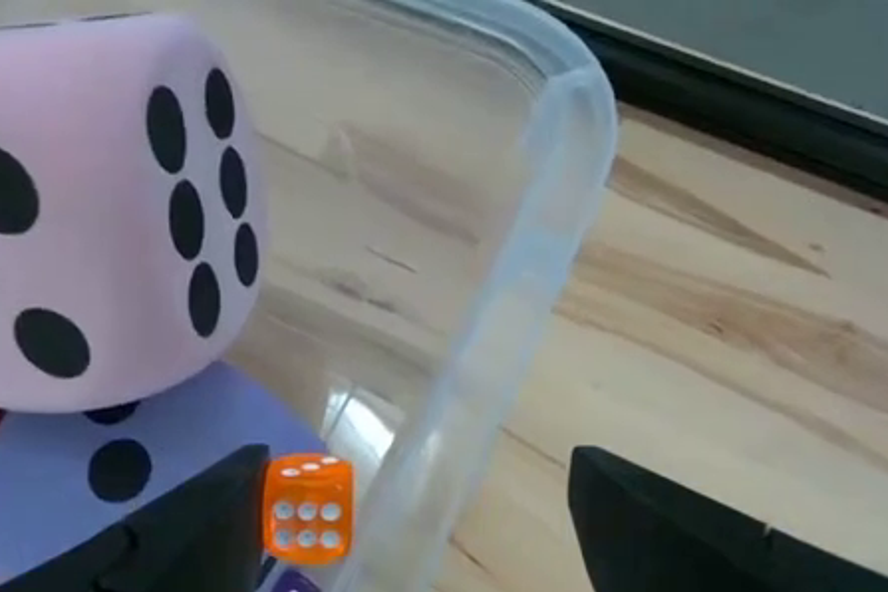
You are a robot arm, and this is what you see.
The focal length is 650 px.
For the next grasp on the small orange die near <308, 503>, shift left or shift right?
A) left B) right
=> A
